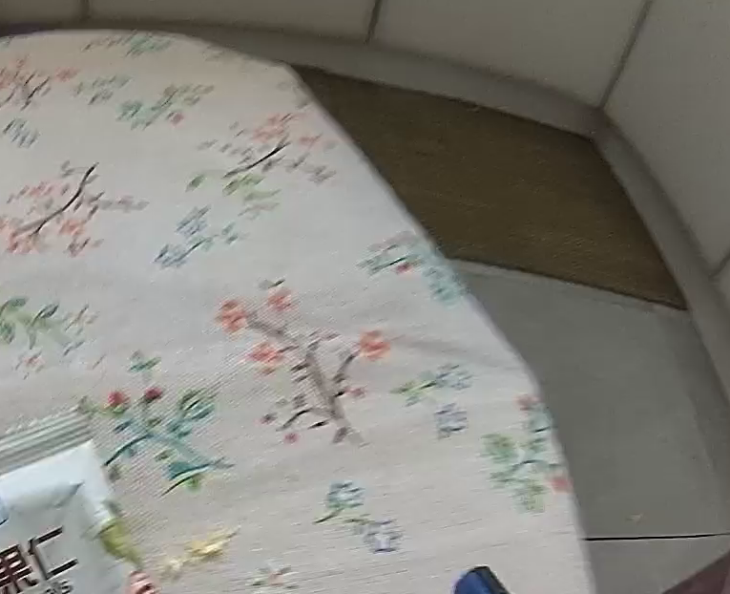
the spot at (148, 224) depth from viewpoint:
20.4 centimetres
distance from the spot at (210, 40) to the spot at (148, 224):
70.5 centimetres
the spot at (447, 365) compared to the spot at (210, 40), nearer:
The spot at (447, 365)
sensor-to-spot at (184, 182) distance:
22.5 centimetres
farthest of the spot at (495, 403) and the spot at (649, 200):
The spot at (649, 200)
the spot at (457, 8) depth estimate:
79.4 centimetres
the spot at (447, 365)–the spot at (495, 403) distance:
2.1 centimetres
